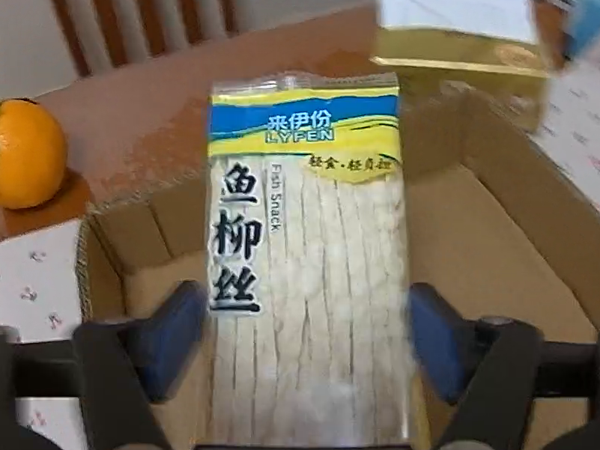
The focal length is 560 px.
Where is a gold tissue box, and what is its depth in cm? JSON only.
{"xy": [467, 49], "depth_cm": 38.7}
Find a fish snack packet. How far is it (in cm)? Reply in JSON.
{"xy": [308, 227], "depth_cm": 15.9}
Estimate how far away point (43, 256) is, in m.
0.354
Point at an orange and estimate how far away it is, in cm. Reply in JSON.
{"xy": [16, 153], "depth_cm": 35.1}
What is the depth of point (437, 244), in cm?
33.0
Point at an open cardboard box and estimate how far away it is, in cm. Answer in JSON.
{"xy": [519, 250], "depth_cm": 31.8}
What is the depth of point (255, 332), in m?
0.143
